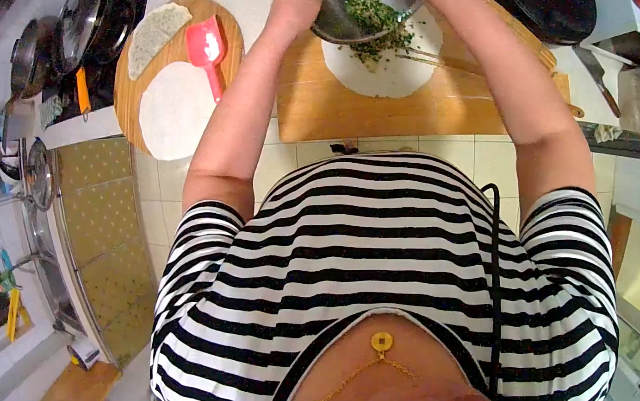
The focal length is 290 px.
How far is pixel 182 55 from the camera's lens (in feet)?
1.948

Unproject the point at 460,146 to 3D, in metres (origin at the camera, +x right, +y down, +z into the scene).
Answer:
(0.695, -0.262, 1.279)

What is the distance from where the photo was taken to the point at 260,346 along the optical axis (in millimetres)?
173

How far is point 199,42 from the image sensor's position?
583 mm

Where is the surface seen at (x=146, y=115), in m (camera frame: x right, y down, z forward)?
(-0.474, -0.216, 0.642)

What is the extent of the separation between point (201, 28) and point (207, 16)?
36 mm

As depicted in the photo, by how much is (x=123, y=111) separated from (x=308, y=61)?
553 millimetres

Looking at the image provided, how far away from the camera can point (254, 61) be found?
1.042 ft

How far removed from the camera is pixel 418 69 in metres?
0.535

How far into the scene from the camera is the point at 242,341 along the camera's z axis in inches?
6.96

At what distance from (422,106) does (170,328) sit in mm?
587

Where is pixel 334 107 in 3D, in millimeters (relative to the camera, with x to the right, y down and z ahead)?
(29, -197, 585)

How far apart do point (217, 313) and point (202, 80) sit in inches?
23.01

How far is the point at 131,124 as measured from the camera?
2.143 ft

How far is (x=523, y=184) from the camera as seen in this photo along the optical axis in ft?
0.882

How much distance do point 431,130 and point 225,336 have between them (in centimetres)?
56.2

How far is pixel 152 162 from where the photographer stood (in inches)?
57.81

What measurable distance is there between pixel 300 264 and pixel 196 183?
195 millimetres
